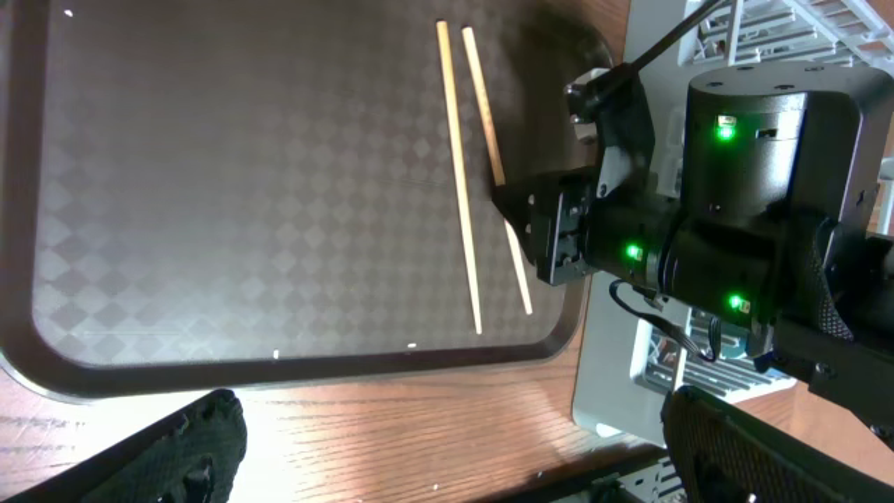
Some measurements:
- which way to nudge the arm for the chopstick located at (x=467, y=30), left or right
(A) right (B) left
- (A)
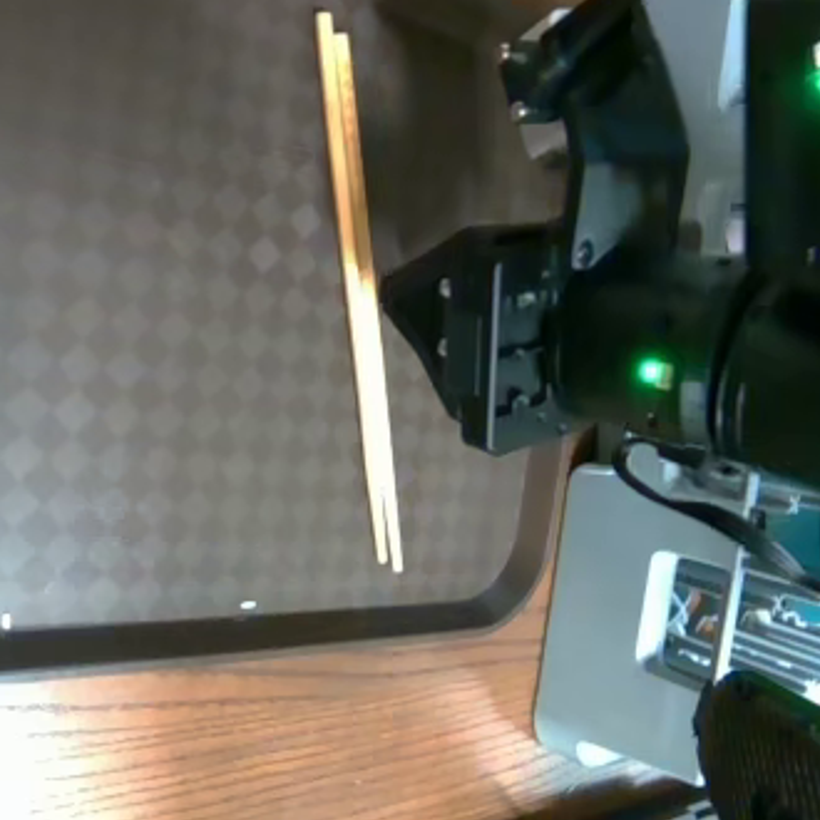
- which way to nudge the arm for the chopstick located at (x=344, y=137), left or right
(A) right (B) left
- (A)
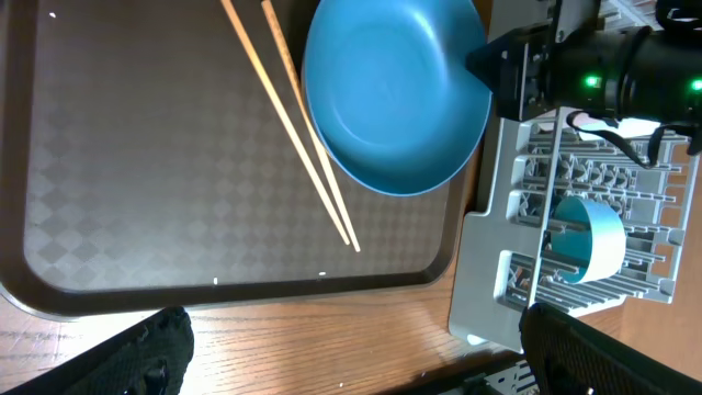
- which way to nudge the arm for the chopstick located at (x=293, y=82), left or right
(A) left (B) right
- (A)
